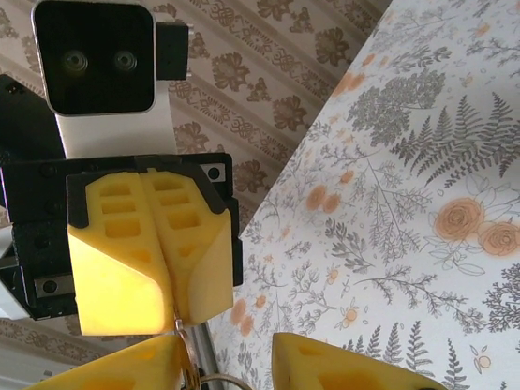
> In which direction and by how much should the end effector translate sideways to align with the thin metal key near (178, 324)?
Left: 0.012 m
